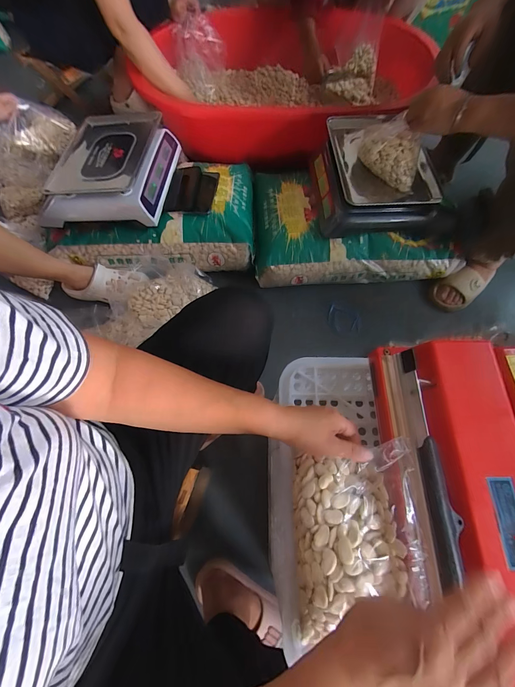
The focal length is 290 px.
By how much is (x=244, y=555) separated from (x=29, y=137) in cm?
130.9

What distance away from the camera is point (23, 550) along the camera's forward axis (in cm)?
18.4

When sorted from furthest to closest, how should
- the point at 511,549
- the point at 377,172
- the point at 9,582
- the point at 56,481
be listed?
the point at 377,172 > the point at 511,549 > the point at 56,481 > the point at 9,582

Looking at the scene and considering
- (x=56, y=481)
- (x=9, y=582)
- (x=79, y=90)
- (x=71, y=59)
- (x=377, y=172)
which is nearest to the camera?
(x=9, y=582)

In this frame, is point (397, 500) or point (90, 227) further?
point (90, 227)

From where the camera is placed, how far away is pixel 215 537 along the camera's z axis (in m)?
0.669

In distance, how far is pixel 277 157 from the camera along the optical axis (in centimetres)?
95.1

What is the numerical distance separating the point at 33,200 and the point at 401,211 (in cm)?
109.5

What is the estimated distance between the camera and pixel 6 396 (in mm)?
218

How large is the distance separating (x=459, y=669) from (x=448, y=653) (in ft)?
0.055

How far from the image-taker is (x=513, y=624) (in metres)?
0.234

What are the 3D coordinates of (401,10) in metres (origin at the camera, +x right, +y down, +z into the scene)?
(0.728, -1.682, 1.454)

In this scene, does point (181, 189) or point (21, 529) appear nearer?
point (21, 529)

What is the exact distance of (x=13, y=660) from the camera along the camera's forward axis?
166 mm

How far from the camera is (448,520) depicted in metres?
0.301

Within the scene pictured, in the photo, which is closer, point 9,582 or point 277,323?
point 9,582

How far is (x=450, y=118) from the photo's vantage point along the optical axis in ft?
1.854

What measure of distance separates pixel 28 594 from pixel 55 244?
0.884 m

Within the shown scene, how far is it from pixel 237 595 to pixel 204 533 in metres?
0.154

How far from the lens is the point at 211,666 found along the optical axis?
39.1 cm

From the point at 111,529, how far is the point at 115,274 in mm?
714

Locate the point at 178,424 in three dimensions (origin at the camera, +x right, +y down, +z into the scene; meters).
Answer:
(-0.094, 0.097, 0.342)

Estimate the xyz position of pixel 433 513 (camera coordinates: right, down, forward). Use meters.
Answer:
(0.193, 0.186, 0.315)
